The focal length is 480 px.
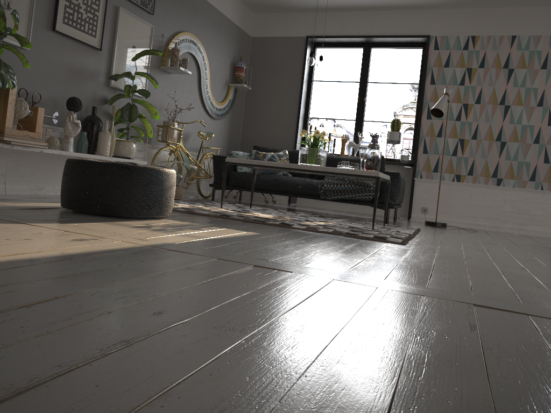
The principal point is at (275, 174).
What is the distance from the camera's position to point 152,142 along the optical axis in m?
5.50

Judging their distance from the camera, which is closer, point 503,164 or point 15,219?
point 15,219

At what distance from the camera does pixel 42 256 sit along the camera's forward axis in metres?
1.58

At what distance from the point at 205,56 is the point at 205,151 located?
1.28m

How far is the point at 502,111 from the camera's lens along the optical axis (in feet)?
20.9

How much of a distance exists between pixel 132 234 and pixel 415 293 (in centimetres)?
136

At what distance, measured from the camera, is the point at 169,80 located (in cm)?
569

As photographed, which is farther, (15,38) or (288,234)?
(15,38)

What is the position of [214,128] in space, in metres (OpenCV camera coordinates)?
(-0.88, -0.66, 6.85)

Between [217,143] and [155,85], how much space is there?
7.21 ft

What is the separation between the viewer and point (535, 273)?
2.51 meters

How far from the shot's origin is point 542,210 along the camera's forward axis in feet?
20.1

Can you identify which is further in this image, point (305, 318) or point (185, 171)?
point (185, 171)

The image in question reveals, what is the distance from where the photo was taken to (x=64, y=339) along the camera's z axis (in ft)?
2.88

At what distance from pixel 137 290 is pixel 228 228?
1.79m

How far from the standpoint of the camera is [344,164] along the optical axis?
14.5 ft

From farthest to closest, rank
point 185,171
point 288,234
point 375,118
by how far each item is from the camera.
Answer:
point 375,118
point 185,171
point 288,234

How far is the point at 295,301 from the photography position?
1350mm

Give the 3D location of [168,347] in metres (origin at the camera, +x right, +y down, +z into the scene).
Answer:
(-0.20, 0.33, 0.90)

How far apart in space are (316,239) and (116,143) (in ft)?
8.42

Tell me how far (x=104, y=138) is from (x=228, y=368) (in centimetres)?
388

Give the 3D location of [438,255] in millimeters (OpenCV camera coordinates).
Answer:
(976, 487, 2856)

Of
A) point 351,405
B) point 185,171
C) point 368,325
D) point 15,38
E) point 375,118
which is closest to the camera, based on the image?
point 351,405
